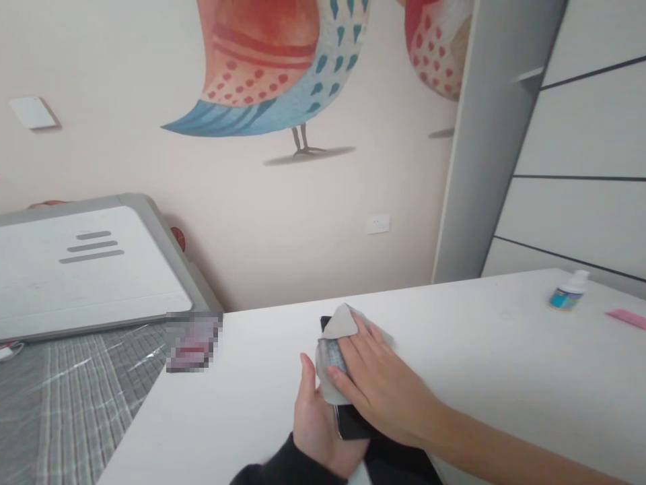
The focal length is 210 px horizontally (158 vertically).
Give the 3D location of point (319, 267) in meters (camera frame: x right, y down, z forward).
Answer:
(-0.018, 0.146, 0.936)

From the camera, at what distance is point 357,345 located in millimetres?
291

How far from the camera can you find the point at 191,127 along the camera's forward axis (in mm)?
578

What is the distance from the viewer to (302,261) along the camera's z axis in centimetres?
91.3

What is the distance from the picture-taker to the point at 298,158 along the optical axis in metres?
0.700

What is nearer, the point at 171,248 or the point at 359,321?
the point at 359,321

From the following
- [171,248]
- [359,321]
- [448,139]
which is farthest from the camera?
[448,139]

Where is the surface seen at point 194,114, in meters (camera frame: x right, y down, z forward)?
(-0.364, -0.482, 0.566)

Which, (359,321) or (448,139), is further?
(448,139)

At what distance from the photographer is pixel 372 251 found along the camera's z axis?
0.958 meters

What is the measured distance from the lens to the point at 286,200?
77.4 centimetres

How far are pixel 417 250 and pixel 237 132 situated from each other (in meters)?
0.901

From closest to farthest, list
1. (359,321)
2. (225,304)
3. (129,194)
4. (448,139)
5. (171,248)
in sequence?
(359,321)
(129,194)
(171,248)
(448,139)
(225,304)

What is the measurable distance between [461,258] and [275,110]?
964 millimetres

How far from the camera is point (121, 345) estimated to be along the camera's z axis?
605 mm

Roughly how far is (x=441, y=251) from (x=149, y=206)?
1.096 meters

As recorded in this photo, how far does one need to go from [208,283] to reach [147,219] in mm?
434

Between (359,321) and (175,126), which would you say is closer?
(359,321)

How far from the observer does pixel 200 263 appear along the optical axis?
802mm

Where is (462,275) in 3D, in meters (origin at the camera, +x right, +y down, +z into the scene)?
(0.578, 0.188, 1.006)

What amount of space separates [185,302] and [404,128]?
1.051 m

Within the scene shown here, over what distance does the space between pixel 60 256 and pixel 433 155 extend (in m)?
1.290

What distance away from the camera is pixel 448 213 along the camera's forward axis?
34.72 inches
